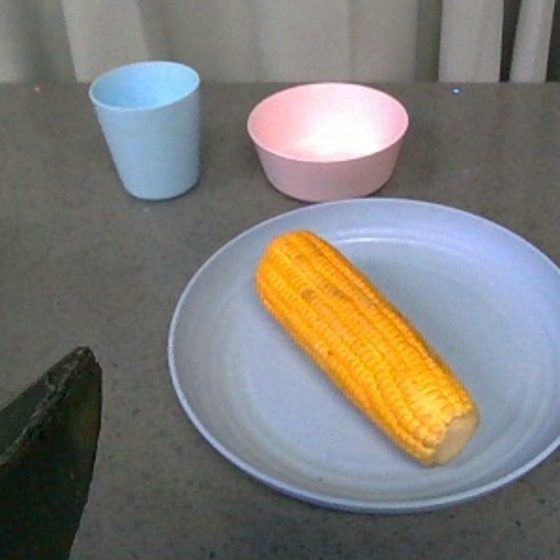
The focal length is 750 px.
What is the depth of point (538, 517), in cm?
33.7
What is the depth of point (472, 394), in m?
0.387
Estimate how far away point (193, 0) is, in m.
0.700
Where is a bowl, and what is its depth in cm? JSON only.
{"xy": [326, 137], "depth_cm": 60.1}
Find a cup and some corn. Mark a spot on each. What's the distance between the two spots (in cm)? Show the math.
Cup: at (122, 94), depth ≈ 54.6 cm
Corn: at (334, 311), depth ≈ 38.3 cm
Difference across the image ≈ 20.7 cm
Depth difference = 54.6 - 38.3 = 16.3 cm
Straight-line distance = √(difference across the image² + depth difference²) = √(20.7² + 16.3²) = 26.3 cm
